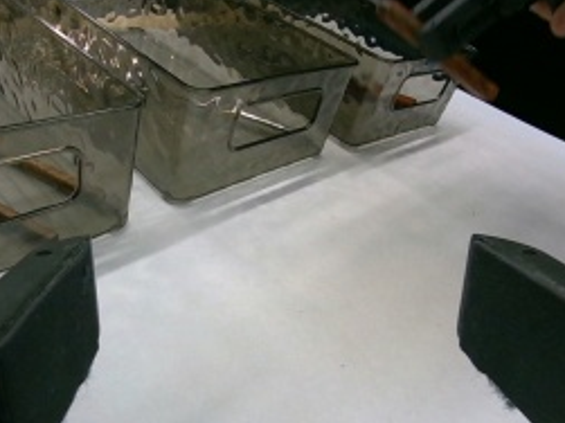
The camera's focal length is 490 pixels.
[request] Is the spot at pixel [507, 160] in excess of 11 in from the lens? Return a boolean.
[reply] true
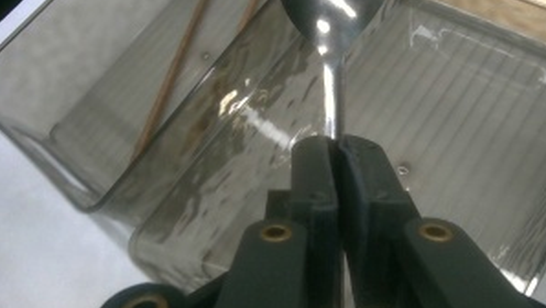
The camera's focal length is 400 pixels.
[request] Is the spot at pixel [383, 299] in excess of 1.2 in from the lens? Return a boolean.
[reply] true
